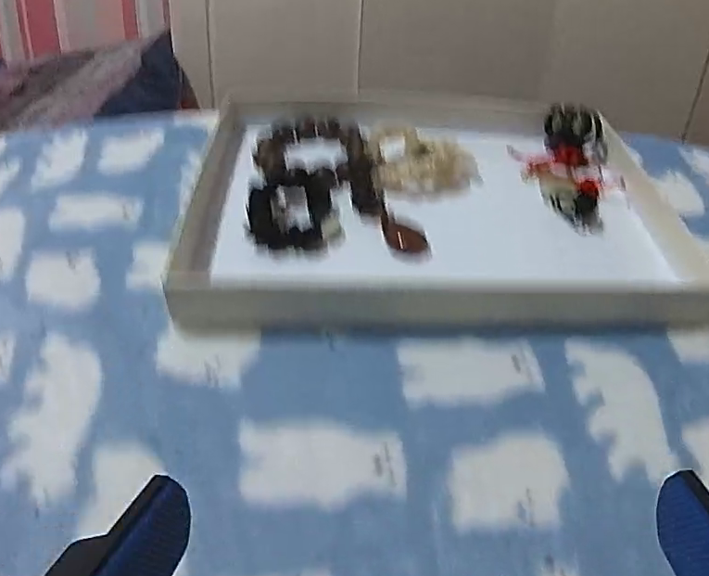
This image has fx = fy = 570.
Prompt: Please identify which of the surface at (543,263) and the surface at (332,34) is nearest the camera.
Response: The surface at (543,263)

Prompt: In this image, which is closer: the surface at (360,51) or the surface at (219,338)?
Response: The surface at (219,338)

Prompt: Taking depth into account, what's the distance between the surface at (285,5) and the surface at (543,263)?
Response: 0.935 m

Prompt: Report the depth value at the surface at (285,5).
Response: 1.060 m

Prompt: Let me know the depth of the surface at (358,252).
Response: 0.361 m

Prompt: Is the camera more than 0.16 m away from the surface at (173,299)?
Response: Yes

